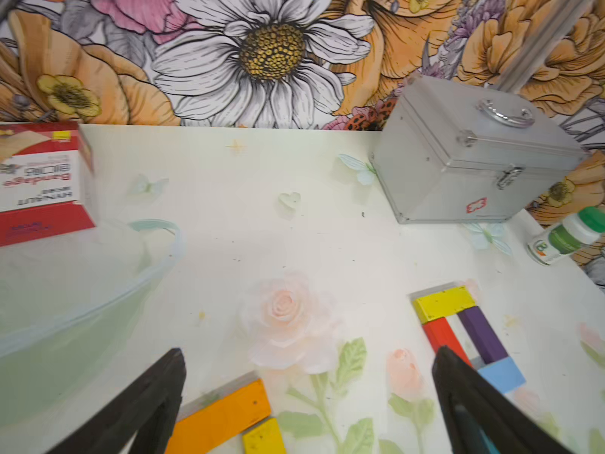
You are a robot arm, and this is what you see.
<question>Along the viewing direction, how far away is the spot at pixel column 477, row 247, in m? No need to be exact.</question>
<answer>Approximately 0.44 metres</answer>
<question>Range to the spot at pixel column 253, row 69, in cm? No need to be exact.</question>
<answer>Approximately 41 centimetres</answer>
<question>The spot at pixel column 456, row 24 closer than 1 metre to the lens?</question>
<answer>Yes</answer>
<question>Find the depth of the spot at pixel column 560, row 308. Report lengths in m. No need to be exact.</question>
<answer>Approximately 0.40 metres</answer>
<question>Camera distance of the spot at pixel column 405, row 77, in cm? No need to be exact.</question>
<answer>Approximately 51 centimetres</answer>
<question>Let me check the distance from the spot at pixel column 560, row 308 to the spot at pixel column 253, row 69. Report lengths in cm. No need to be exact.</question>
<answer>Approximately 61 centimetres</answer>
